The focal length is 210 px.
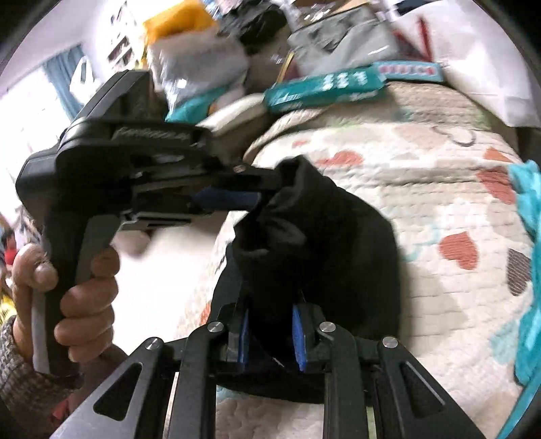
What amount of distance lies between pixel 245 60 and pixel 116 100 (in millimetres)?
794

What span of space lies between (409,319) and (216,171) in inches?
8.77

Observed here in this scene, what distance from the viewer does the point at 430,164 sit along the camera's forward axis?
243 mm

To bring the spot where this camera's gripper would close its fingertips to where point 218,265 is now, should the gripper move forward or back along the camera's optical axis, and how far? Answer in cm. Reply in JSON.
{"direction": "forward", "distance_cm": 18.0}

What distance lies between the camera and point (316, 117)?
47.2 cm

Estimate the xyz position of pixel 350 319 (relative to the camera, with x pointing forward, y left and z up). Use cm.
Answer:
(12.7, -5.7, -6.1)

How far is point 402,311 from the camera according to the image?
0.569ft

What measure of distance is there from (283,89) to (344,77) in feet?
0.584

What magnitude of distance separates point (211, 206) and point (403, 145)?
1.241 ft

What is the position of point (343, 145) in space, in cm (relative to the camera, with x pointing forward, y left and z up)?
(37.5, -15.4, 17.7)

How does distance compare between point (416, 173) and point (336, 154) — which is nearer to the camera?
point (416, 173)

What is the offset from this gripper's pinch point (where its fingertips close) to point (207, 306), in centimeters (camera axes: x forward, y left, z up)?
(13.7, 8.4, -6.5)

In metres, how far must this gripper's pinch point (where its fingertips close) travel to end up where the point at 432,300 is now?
0.184

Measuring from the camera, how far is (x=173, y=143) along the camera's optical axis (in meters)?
0.080

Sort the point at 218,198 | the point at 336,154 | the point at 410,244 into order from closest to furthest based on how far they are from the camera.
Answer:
the point at 218,198 → the point at 410,244 → the point at 336,154

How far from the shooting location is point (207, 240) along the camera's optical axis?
2.955 feet

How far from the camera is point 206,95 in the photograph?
560 mm

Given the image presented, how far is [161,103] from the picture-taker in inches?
26.32

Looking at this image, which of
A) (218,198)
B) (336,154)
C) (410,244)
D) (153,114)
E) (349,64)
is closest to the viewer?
(218,198)

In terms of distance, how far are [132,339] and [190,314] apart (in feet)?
2.253

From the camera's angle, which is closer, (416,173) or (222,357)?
(222,357)

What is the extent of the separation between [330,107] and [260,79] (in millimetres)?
400

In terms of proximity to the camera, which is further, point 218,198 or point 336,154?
point 336,154

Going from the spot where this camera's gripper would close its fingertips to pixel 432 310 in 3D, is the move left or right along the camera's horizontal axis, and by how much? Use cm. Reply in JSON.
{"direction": "right", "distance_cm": 17.3}

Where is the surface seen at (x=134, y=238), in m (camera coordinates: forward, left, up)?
(0.985, 0.736, -0.031)

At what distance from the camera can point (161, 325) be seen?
68.4 cm

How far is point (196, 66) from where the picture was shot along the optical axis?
1.748 ft
